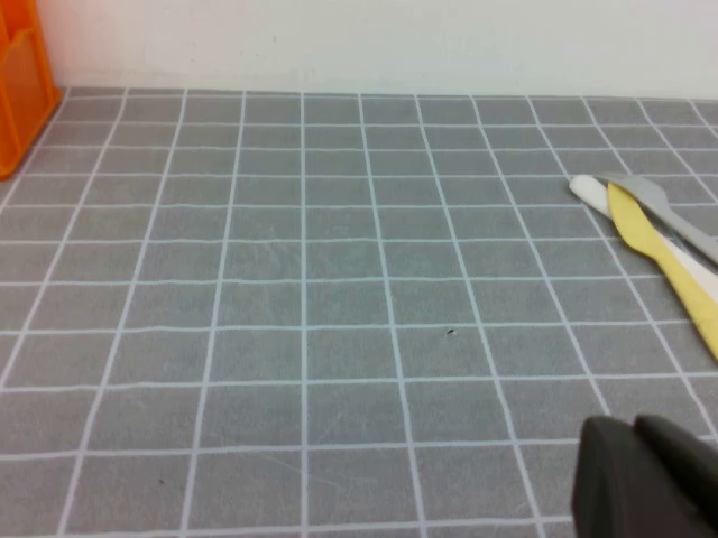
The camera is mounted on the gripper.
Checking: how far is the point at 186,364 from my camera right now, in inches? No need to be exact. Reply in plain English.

Somewhere near 15 inches.

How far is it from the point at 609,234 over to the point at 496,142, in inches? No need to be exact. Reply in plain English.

Somewhere around 5 inches.

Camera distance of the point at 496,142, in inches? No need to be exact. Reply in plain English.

23 inches, roughly.

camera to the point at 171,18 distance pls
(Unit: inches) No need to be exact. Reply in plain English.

I'd say 23 inches.

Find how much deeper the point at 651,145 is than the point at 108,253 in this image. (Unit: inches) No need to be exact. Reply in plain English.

Roughly 6 inches farther from the camera.

